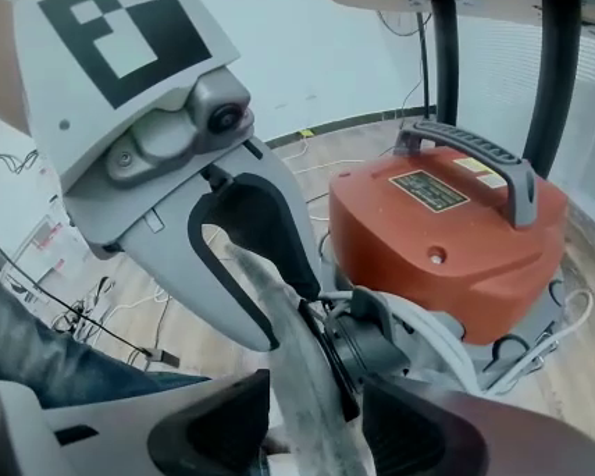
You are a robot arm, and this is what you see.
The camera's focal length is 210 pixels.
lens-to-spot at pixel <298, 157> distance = 149.7 cm
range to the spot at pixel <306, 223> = 14.6 cm
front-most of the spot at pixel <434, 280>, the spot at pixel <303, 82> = the spot at pixel <434, 280>
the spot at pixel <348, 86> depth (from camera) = 152.2 cm
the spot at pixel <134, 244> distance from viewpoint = 9.8 cm
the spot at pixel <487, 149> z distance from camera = 11.2 cm
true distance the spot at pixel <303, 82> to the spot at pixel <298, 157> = 65.0 cm
